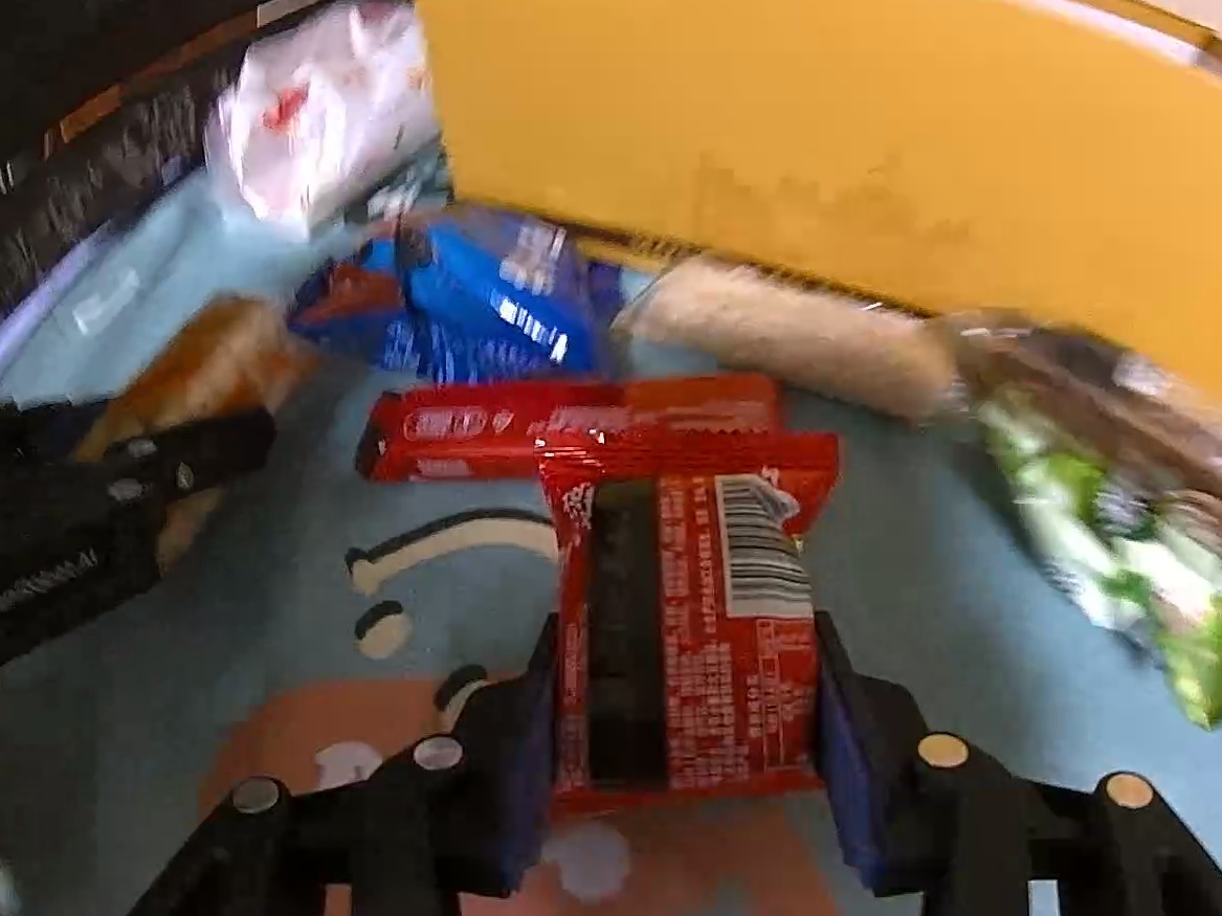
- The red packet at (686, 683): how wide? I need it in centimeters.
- Just about 4.1cm.
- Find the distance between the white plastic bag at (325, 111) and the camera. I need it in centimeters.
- Depth: 26.1cm.
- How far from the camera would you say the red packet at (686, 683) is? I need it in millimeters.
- Estimated at 94mm.
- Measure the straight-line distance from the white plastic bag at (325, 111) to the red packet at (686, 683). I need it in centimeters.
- I get 33.8cm.
